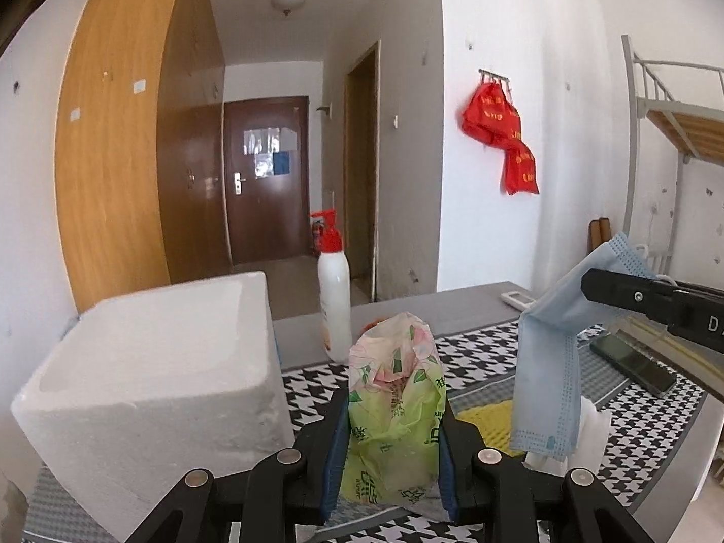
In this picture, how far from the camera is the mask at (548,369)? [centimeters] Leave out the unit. 17.4
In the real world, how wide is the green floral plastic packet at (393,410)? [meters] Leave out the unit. 0.034
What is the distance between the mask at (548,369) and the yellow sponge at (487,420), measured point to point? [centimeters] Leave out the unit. 14.5
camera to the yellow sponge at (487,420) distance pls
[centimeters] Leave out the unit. 29.9
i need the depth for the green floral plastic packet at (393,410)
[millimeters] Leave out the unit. 106
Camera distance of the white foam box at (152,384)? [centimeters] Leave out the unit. 11.1
